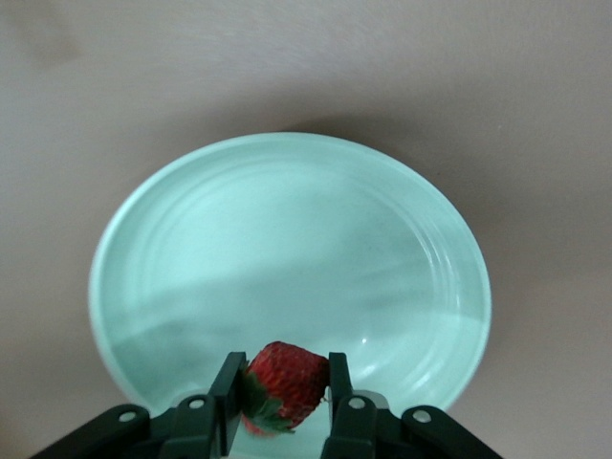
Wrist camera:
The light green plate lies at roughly 19.2 cm from the camera.
